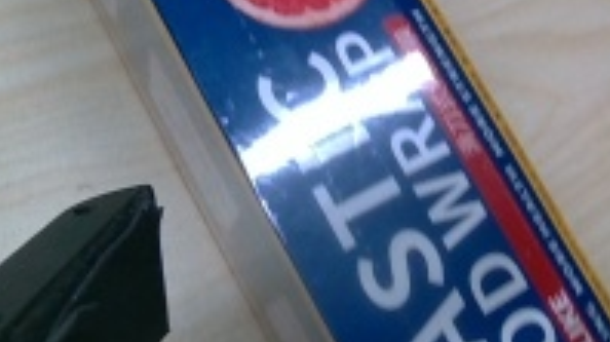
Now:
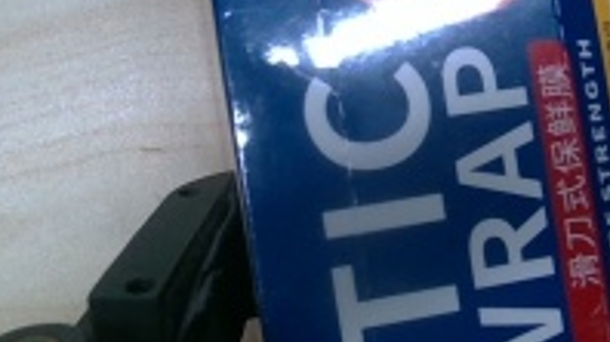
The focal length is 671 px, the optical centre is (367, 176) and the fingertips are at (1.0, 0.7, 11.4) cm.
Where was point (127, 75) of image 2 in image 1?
[61, 131]
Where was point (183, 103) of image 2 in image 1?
[108, 148]
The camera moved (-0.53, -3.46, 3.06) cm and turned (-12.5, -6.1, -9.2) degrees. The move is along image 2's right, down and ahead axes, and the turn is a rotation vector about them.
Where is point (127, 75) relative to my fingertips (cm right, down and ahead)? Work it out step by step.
Match in image 1: (61, 131)
Lens distortion: small
Corrected for the turn = (61, 131) rotated by (12.5, 6.1, 9.2) degrees = (154, -59)
Disparity in y = -59 - 75 = -134 px
Pixels from centre = -59 - 176 = -235 px
Depth = (focal length · move down - pixels from centre · move ahead) / disparity = (671 · (-3.46) - (-235) · 3.06) / (-134) = (-2321.66 - (-719.1)) / (-134) = -1602.56 / (-134) = 12.0 cm
Right of the camera = (x - centre x) · depth / focal length = (127 - 367) · 12.0 / 671 = -4.3 cm
Down from the camera = (y - centre y) · depth / focal length = (75 - 176) · 12.0 / 671 = -1.8 cm
From the fingertips = (right, down, depth) - fingertips = (-4.3, -1.8, 12.0) - (1.0, 0.7, 11.4) = (-5.3, -2.5, 0.6) cm
Would the fingertips close on that exact spot? no
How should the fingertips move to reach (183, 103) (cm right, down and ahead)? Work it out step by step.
Match in image 1: (108, 148)
Lens distortion: small
Corrected for the turn = (108, 148) rotated by (12.5, 6.1, 9.2) degrees = (198, -35)
Disparity in y = -35 - 103 = -138 px
Pixels from centre = -35 - 176 = -211 px
Depth = (focal length · move down - pixels from centre · move ahead) / disparity = (671 · (-3.46) - (-211) · 3.06) / (-138) = (-2321.66 - (-645.66)) / (-138) = -1676 / (-138) = 12.1 cm
Right of the camera = (x - centre x) · depth / focal length = (183 - 367) · 12.1 / 671 = -3.3 cm
Down from the camera = (y - centre y) · depth / focal length = (103 - 176) · 12.1 / 671 = -1.3 cm
From the fingertips = (right, down, depth) - fingertips = (-3.3, -1.3, 12.1) - (1.0, 0.7, 11.4) = (-4.3, -2.0, 0.7) cm
Would the fingertips close on that exact spot? maybe
